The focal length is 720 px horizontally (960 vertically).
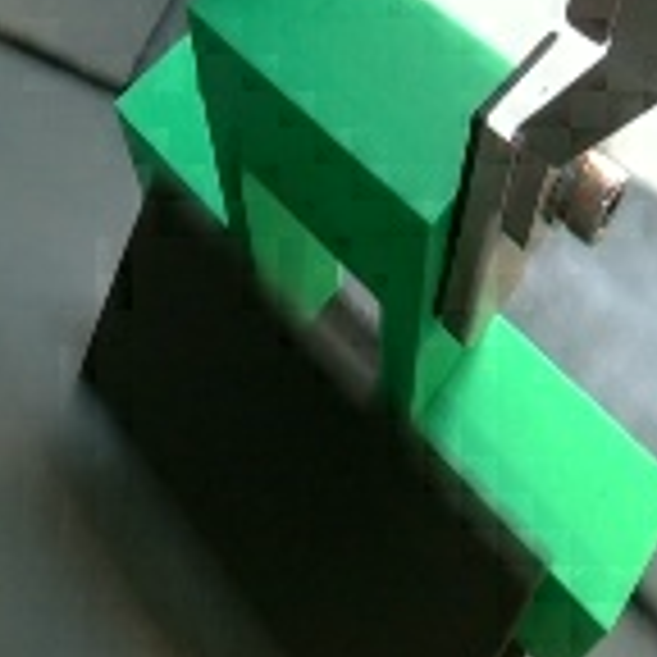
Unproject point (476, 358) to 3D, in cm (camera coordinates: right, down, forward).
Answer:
(4.6, 0.7, 22.5)

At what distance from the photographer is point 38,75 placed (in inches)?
16.81

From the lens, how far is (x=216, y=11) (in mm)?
179

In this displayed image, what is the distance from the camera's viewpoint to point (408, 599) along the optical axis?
0.480 ft

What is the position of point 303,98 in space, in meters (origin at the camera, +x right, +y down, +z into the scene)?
(-0.006, -0.041, 0.170)

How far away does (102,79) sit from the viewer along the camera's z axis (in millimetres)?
496

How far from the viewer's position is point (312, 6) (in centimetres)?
18.0

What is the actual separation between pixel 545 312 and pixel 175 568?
304 mm

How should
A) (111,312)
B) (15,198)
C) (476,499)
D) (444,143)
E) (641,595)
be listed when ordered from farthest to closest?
1. (641,595)
2. (15,198)
3. (111,312)
4. (444,143)
5. (476,499)

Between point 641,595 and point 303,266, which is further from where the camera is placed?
point 641,595

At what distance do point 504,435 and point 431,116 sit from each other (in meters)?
0.082

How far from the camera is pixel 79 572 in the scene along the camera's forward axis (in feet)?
0.456

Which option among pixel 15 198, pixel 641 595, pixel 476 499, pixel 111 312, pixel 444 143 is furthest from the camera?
pixel 641 595

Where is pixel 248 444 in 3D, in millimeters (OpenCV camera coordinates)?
(-19, 20, 167)

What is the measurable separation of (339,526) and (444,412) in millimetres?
73

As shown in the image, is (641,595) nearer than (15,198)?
No

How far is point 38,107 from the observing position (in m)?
0.371

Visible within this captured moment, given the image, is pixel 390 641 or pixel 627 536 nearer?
pixel 390 641

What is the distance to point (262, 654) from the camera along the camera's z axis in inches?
6.11

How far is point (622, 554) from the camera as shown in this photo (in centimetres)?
20.0

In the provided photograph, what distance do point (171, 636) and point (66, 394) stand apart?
0.214 feet

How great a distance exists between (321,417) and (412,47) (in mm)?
72

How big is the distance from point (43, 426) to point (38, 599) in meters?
0.046
